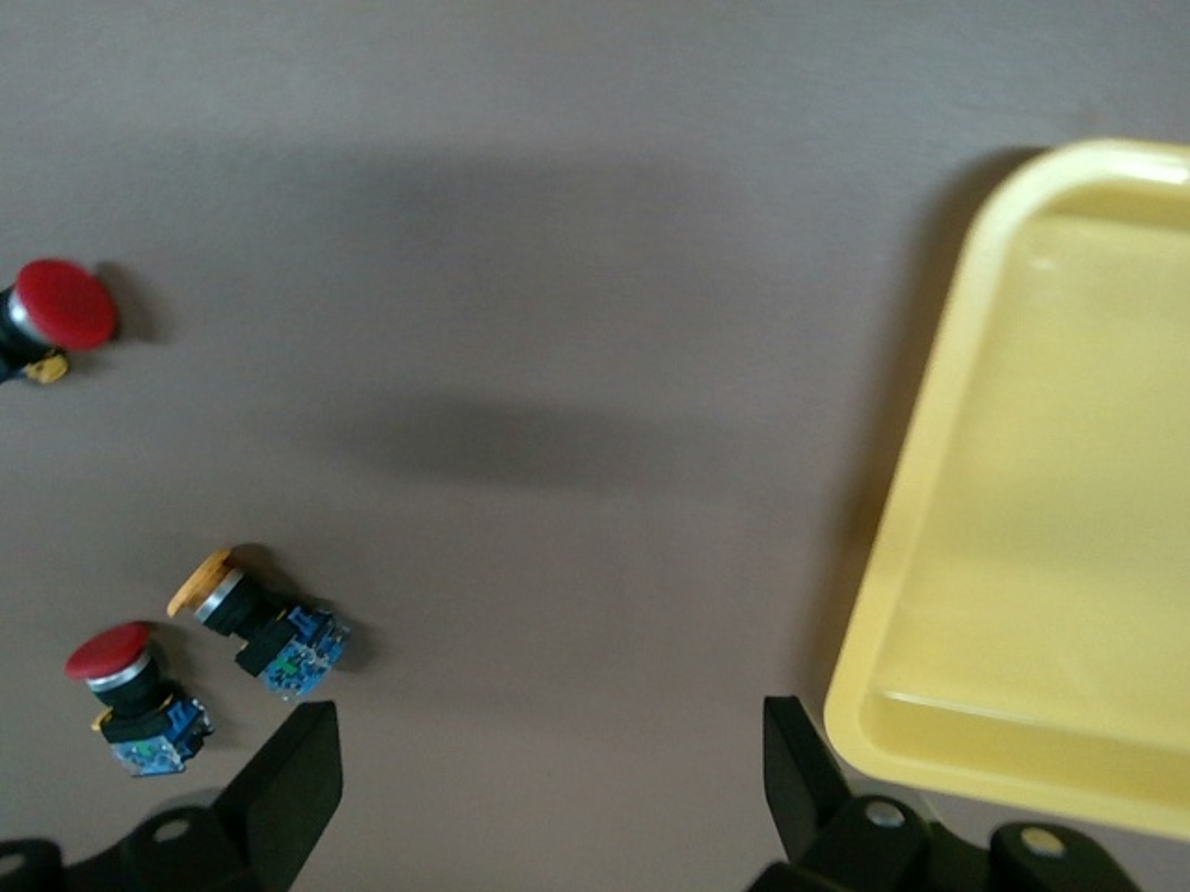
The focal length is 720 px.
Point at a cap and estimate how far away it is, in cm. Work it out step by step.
Location: (67, 307)
Endpoints: (32, 325), (99, 280)
Span in the image = √((99 - 32)² + (325 - 280)²) = 81 px
Real span ≈ 3.3 cm
Depth = focal length × real span / span in the image = 720 × 3.3 / 81 = 29.3 cm
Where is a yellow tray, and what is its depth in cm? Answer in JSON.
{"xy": [1014, 669], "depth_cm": 32.3}
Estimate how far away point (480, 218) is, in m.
0.28
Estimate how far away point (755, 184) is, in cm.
26.4
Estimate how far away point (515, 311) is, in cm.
29.3
